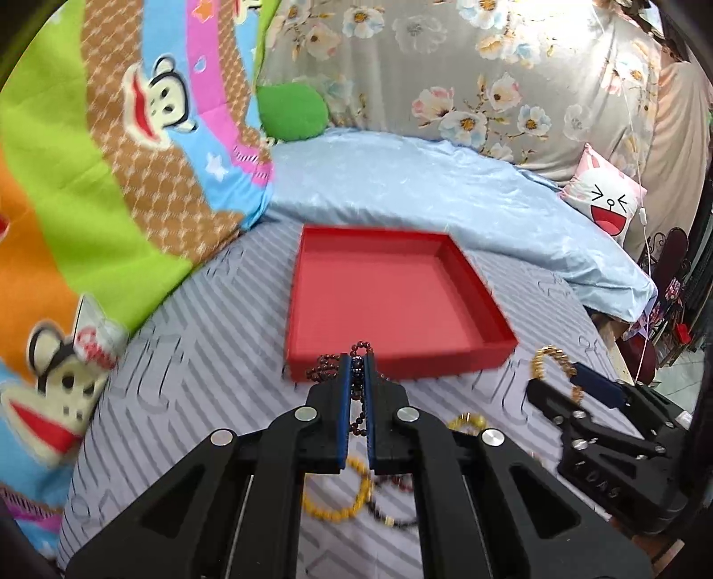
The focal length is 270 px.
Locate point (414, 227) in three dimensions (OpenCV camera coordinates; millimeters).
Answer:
(109, -117, 499)

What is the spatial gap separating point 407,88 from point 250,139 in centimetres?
72.9

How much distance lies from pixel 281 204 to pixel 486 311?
1.336 feet

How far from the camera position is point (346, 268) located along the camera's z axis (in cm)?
40.3

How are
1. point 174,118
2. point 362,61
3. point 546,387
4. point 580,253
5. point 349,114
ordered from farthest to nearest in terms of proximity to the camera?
point 349,114
point 362,61
point 580,253
point 174,118
point 546,387

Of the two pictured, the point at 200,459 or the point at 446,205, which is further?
the point at 446,205

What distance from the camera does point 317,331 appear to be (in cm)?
30.8

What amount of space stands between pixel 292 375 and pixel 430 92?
3.857 feet

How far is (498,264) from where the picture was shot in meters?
0.47

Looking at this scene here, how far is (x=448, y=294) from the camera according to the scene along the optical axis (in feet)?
1.26

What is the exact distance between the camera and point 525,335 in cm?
33.2

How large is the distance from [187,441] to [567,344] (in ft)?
1.64

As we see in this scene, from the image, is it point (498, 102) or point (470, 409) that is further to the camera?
point (498, 102)

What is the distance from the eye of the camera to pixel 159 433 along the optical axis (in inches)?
7.22

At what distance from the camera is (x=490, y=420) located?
0.24 metres

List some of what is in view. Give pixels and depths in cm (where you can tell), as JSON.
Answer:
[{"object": "dark beaded bracelet", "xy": [357, 392]}, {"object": "red tray", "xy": [400, 361], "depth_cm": 24.2}]

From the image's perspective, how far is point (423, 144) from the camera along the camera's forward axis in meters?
1.00

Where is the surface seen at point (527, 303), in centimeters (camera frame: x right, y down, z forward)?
(27.9, 2.2, 38.7)
